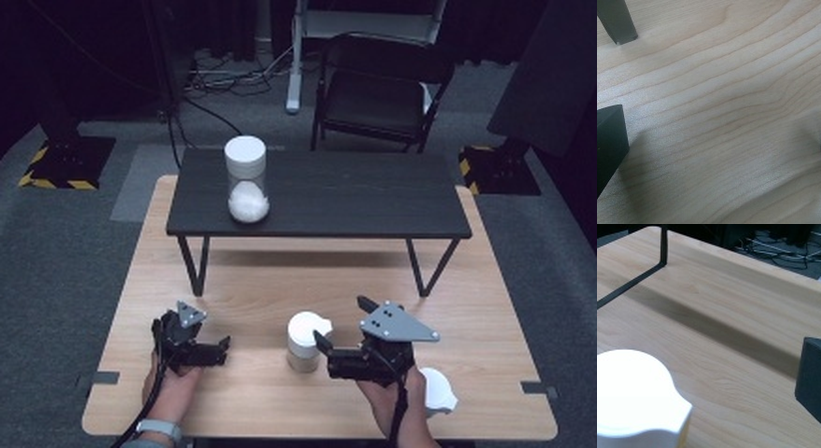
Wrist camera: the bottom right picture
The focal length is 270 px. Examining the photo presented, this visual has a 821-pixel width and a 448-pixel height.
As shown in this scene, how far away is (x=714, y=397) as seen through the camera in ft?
0.99

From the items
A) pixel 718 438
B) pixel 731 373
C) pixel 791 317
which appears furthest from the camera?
pixel 791 317

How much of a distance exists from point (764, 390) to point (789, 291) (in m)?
0.23

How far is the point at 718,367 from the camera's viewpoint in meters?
0.33

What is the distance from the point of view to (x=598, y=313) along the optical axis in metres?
0.37

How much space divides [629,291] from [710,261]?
0.18 m

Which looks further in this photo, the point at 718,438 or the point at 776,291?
the point at 776,291

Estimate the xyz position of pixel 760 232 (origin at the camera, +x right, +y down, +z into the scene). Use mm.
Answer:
(423, -879, 2397)

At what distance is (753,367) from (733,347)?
0.123 ft

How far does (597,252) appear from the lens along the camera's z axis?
509mm

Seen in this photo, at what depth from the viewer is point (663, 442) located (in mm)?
133

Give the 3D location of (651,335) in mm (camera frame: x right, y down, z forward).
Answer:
(-78, -1, 356)

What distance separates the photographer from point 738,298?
452 mm

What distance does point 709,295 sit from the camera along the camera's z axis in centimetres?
44.7

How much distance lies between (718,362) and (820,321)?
186mm

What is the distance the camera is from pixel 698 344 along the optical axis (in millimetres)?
359

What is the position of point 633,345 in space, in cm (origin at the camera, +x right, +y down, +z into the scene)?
(-9.6, 1.2, 33.8)

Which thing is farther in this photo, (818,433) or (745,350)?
(745,350)

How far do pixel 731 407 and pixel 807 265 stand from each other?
1967mm

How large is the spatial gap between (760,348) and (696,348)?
0.09 metres

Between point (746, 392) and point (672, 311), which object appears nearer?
point (746, 392)

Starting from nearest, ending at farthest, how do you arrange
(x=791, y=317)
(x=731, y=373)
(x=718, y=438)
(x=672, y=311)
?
1. (x=718, y=438)
2. (x=731, y=373)
3. (x=672, y=311)
4. (x=791, y=317)

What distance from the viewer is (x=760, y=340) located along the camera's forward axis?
1.260 ft
